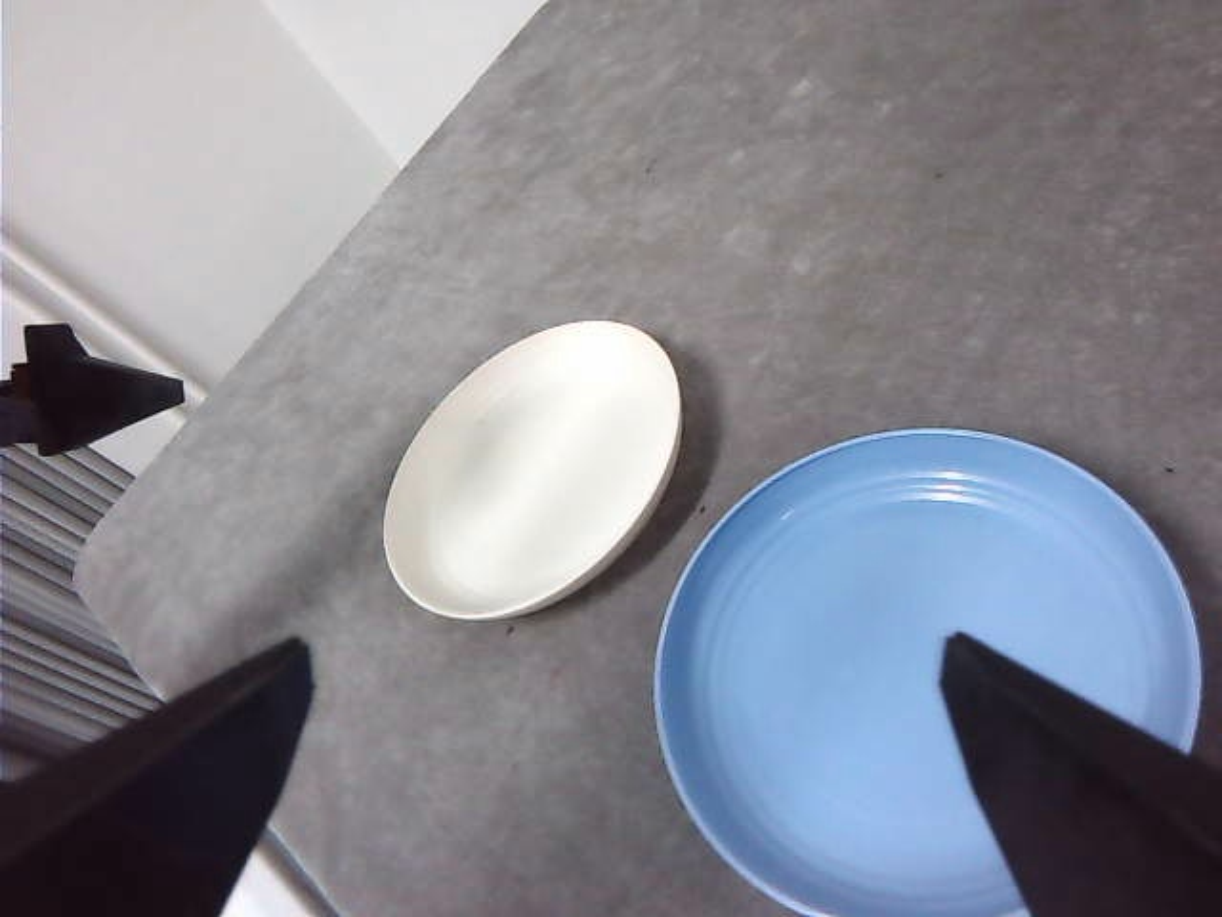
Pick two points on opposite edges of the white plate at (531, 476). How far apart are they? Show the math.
Physical span ≈ 19.8 cm
Edges: (411, 596), (660, 348)
Span in the image = √((660 - 411)² + (596 - 348)²) = 351 px
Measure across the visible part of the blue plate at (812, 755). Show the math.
Physical span ≈ 19.6 cm
Edges: (722, 855), (1107, 487)
Span in the image = √((1107 - 722)² + (855 - 487)²) = 533 px
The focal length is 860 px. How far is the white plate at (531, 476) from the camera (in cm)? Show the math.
Distance from the camera = focal length · physical span / span in the image = 860 · 19.8 / 351 = 48.5 cm
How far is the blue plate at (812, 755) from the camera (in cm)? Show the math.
Distance from the camera = focal length · physical span / span in the image = 860 · 19.6 / 533 = 31.6 cm
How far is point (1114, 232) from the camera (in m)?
0.414
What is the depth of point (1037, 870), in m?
0.100
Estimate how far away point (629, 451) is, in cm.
48.3
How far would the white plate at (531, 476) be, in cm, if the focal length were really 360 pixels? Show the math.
Distance from the camera = focal length · physical span / span in the image = 360 · 19.8 / 351 = 20.3 cm
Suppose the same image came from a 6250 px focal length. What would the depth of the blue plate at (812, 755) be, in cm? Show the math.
Distance from the camera = focal length · physical span / span in the image = 6250 · 19.6 / 533 = 229.8 cm
